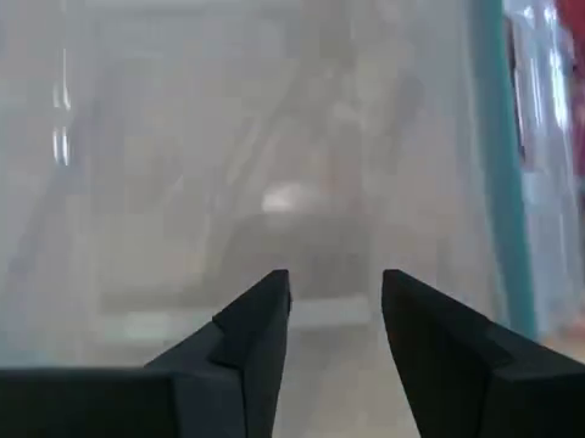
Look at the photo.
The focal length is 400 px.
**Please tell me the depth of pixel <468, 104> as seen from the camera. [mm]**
around 163mm

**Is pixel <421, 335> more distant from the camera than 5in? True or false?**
false

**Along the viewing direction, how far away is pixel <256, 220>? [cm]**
around 16.2cm

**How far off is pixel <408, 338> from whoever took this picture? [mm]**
around 86mm

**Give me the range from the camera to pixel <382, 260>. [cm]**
around 16.2cm

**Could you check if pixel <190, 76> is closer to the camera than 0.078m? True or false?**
false

